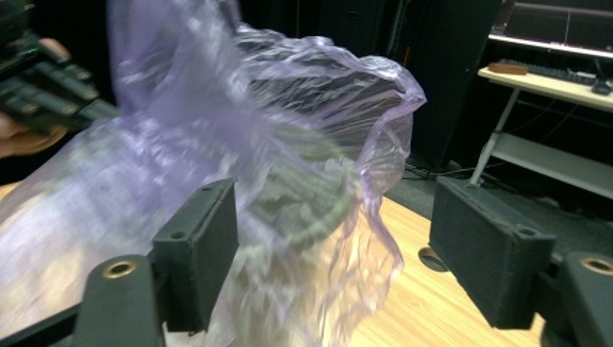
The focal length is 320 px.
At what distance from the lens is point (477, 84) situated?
5.227 feet

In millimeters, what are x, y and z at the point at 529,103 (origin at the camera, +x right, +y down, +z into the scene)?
(1180, -369, 1642)

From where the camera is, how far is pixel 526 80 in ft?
4.257

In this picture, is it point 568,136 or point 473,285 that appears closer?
point 473,285

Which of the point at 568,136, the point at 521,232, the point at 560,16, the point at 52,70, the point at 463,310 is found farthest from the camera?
the point at 568,136

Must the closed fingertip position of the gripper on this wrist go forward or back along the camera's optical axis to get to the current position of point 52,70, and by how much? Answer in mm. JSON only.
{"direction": "forward", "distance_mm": 142}

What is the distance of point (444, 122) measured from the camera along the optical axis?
171.9cm

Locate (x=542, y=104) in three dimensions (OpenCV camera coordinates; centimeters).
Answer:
(124.4, -36.1, 163.7)

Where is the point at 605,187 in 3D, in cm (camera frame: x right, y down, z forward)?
(146.7, 6.7, 153.2)

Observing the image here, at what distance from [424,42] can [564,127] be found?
0.878 m

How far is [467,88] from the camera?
1549 millimetres

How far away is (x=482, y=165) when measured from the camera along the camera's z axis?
5.910ft

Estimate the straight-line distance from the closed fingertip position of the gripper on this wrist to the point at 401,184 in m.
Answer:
1.864

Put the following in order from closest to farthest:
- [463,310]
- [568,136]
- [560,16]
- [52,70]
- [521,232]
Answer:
[521,232] < [52,70] < [463,310] < [560,16] < [568,136]

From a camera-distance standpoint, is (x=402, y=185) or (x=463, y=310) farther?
(x=402, y=185)

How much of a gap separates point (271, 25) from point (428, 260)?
138.9 centimetres

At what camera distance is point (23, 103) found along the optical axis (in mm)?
230

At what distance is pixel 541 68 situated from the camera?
140.7 cm

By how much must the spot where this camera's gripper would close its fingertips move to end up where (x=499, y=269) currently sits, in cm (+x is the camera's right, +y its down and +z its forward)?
(3.4, 1.5, -4.3)

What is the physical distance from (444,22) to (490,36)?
0.282 metres

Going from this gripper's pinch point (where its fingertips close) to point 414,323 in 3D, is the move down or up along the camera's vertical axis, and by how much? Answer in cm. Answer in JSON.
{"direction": "down", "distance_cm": 16.9}

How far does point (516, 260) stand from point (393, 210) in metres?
0.505

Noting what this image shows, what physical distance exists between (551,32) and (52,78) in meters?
1.893

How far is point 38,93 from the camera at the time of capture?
0.240 meters

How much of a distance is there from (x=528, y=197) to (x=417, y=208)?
788mm

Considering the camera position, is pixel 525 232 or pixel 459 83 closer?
pixel 525 232

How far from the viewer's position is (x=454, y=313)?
38.5cm
